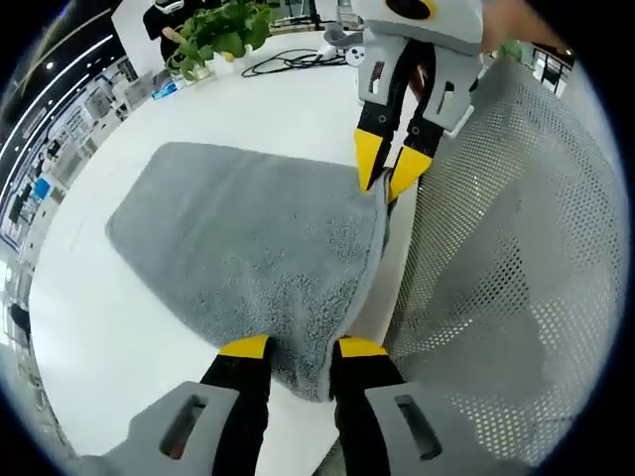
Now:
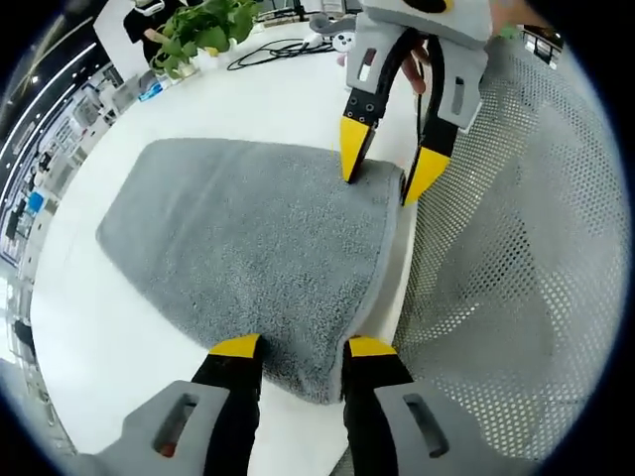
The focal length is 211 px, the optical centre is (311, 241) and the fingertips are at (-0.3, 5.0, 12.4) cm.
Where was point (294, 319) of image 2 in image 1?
[293, 317]
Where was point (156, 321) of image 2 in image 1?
[161, 315]
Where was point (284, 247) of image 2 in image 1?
[288, 253]
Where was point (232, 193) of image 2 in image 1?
[243, 201]
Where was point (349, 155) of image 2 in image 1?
[365, 166]
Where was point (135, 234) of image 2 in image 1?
[145, 231]
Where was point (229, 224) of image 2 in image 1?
[239, 229]
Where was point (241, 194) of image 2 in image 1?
[251, 202]
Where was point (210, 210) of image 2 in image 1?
[221, 215]
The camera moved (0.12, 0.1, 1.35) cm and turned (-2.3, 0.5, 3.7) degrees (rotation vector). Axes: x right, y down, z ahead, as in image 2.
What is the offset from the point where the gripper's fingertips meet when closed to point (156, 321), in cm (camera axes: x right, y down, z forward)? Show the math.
In image 1: (161, 315)
Lens distortion: too large to triangulate
Depth by eye ~ 13.9 cm
Right of the camera ~ -13.7 cm
Down from the camera ~ 7.1 cm
From the fingertips = (right, down, depth) - fingertips = (-13.7, 7.1, 13.9) - (-0.3, 5.0, 12.4) = (-13.4, 2.1, 1.5) cm
Between the fingers? no
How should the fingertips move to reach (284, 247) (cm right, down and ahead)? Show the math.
In image 1: (288, 253)
Lens distortion: small
With the camera's turn undone = (288, 253) rotated by (2.3, -0.5, -3.7) degrees = (287, 246)
Shift in x = 287 - 284 = 3 px, too small to triangulate
Depth by eye ~ 13.3 cm
Right of the camera = (x - centre x) * depth / focal length = (284 - 311) * 13.3 / 211 = -1.7 cm
Down from the camera = (y - centre y) * depth / focal length = (247 - 241) * 13.3 / 211 = 0.4 cm
From the fingertips = (right, down, depth) - fingertips = (-1.7, 0.4, 13.3) - (-0.3, 5.0, 12.4) = (-1.4, -4.6, 0.9) cm
Between the fingers? no
